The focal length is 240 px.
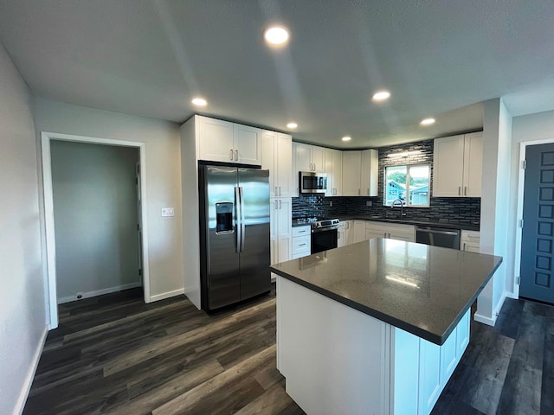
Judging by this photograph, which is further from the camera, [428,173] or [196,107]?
[428,173]

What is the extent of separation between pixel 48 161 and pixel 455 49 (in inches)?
150

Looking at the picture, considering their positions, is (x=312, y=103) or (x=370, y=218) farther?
(x=370, y=218)

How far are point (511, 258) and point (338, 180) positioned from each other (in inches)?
118

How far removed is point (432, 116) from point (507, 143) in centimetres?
99

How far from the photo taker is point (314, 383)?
1.48 m

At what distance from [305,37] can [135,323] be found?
319 cm

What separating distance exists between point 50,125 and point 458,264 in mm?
4013

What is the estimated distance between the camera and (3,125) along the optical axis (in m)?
1.58

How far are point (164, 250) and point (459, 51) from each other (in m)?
3.64

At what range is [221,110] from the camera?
8.97 ft

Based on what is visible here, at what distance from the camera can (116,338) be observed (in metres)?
2.40

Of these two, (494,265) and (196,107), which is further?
(196,107)

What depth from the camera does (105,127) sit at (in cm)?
280

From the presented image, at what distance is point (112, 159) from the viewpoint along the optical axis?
11.6ft

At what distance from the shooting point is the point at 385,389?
1104 millimetres

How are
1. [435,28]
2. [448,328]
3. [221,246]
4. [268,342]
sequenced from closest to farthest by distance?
[448,328] → [435,28] → [268,342] → [221,246]

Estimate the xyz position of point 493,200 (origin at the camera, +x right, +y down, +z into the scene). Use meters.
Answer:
(2.29, -0.08, 2.50)

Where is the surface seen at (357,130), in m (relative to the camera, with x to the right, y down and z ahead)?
(1.24, -1.20, 3.67)

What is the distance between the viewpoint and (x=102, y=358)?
6.95 feet

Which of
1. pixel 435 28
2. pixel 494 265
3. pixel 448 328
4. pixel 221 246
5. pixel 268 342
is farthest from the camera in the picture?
pixel 221 246

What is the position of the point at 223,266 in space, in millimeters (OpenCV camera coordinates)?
(-656, 731, 2922)

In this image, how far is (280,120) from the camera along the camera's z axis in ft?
10.3
